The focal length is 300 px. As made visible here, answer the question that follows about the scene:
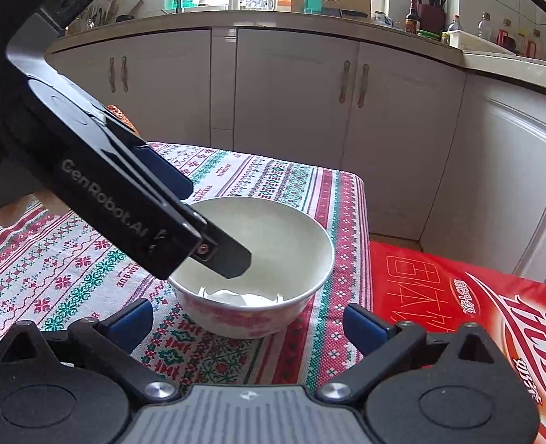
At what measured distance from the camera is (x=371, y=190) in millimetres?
1026

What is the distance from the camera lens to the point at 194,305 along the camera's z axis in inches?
5.65

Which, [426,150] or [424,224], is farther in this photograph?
[424,224]

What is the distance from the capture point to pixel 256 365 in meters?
0.164

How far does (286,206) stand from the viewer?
0.723ft

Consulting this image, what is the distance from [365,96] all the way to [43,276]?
939mm

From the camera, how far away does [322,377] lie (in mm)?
158

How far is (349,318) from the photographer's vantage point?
12.5cm

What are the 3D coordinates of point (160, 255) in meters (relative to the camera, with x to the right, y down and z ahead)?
(-0.034, 0.010, 0.087)

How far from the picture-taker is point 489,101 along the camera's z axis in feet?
2.037

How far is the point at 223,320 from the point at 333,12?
4.370 ft

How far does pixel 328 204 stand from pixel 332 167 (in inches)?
27.93

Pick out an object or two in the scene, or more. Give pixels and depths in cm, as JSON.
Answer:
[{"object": "red drink carton", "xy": [459, 300], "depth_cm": 23.5}]

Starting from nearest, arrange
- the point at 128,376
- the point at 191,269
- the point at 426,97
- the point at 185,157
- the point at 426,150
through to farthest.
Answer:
the point at 128,376
the point at 191,269
the point at 185,157
the point at 426,97
the point at 426,150

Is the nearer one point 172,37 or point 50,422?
point 50,422

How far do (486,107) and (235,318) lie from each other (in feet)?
2.898

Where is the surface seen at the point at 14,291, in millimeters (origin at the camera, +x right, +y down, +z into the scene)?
(-213, 56, 174)

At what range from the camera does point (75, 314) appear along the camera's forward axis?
173 mm
